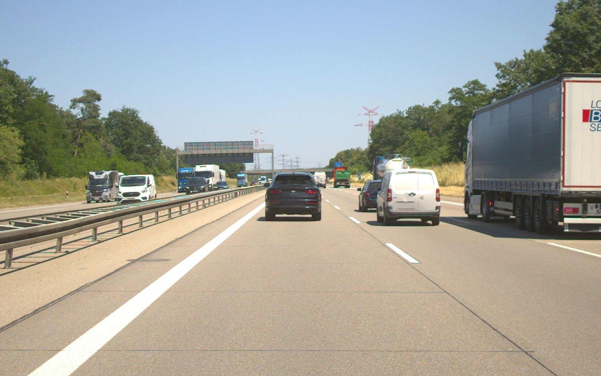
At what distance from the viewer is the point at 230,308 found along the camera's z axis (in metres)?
13.0

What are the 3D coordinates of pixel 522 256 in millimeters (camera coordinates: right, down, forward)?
(4380, 1347, 22028)

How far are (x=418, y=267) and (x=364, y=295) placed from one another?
477cm

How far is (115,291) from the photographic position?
15.0m

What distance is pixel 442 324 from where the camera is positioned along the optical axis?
11825 millimetres

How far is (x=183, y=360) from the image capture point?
9383 millimetres

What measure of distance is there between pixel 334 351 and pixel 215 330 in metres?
1.67

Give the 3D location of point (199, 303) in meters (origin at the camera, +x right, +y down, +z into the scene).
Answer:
(-1.24, 1.41, 13.71)

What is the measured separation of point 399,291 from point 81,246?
1167cm

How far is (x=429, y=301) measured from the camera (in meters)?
14.0

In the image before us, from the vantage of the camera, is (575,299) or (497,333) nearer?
(497,333)

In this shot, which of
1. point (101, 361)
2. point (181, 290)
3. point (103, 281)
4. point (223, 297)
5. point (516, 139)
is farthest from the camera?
point (516, 139)

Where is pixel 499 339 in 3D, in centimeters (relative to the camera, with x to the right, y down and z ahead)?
(191, 144, 1072)

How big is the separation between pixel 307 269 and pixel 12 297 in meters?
5.76

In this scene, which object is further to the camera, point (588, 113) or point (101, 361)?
point (588, 113)

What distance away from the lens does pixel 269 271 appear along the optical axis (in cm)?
1814

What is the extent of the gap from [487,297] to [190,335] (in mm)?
5113

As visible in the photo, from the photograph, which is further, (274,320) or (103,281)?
(103,281)

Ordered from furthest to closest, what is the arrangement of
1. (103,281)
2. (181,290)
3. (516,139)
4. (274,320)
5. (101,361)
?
(516,139) → (103,281) → (181,290) → (274,320) → (101,361)

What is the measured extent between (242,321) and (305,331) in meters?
0.98

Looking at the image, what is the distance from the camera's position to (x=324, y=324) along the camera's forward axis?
38.6ft

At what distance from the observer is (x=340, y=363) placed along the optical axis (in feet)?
30.3

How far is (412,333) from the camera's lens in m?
11.0
